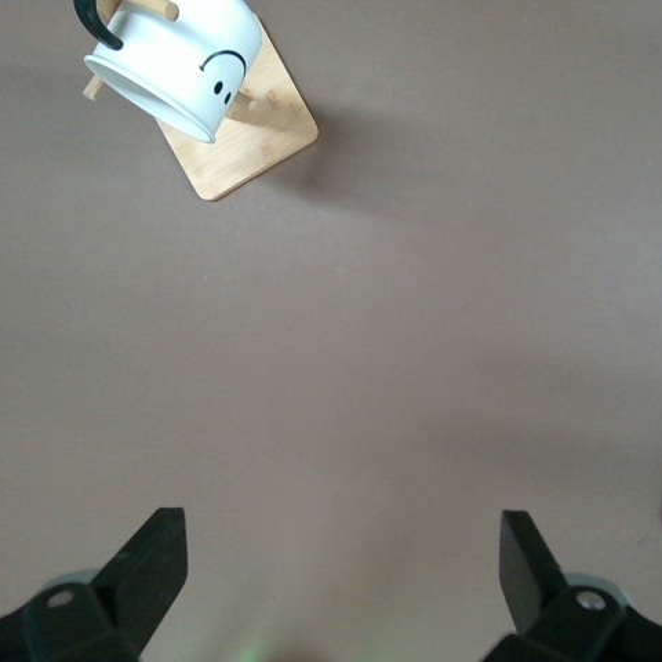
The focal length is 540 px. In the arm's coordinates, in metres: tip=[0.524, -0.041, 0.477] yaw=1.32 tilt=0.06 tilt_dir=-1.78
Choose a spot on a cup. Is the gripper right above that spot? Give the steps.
Cup: at (181, 62)
Spot straight below the gripper: (392, 351)
Gap right in the picture ≈ -0.120 m
Gap up in the picture ≈ 0.222 m
Picture right, in the arm's axes = (cos(yaw), sin(yaw)) = (cos(1.32), sin(1.32)) = (0.248, 0.969)
Picture up, in the arm's axes = (-sin(yaw), cos(yaw)) = (-0.969, 0.248)
Move = gap right × picture right + gap up × picture up = -0.120 × (0.248, 0.969) + 0.222 × (-0.969, 0.248) = (-0.245, -0.061) m
New position = tip + move = (0.524, -0.041) + (-0.245, -0.061) = (0.279, -0.102) m
Distance to move = √((-0.245)² + (-0.061)²) = 0.252 m
Lined up (within 0.02 m)? 0.252 ≥ 0.02, so no
